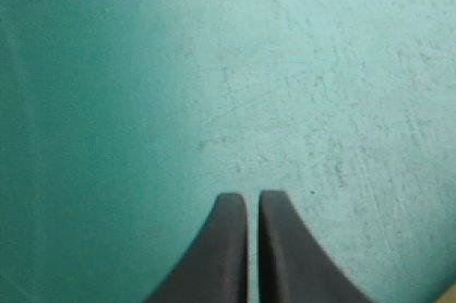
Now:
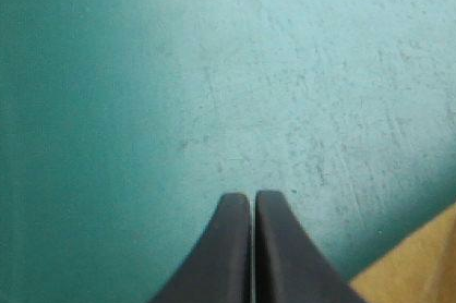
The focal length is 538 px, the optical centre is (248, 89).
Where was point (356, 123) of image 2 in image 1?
[375, 124]
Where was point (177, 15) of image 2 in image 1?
[196, 15]
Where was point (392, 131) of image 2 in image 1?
[411, 132]
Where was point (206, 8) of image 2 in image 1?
[225, 8]
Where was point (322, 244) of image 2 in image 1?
[340, 245]
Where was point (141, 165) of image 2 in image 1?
[160, 164]
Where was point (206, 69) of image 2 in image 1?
[225, 69]
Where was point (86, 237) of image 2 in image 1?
[106, 235]
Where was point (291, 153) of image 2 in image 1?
[310, 153]
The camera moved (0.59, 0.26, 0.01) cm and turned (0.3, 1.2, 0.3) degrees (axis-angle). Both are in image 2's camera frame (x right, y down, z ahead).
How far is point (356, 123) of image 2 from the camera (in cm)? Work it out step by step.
Match in image 1: (375, 124)
Lens distortion: small
Without the rotation = (375, 124) rotated by (-0.3, -1.2, -0.3) degrees = (363, 126)
Disparity in x = 363 - 356 = 7 px, too small to triangulate
Depth ≈ 43.6 cm
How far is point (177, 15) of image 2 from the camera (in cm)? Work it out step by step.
Match in image 1: (196, 15)
Lens distortion: small
Without the rotation = (196, 15) rotated by (-0.3, -1.2, -0.3) degrees = (184, 18)
Disparity in x = 184 - 177 = 7 px, too small to triangulate
Depth ≈ 45.3 cm
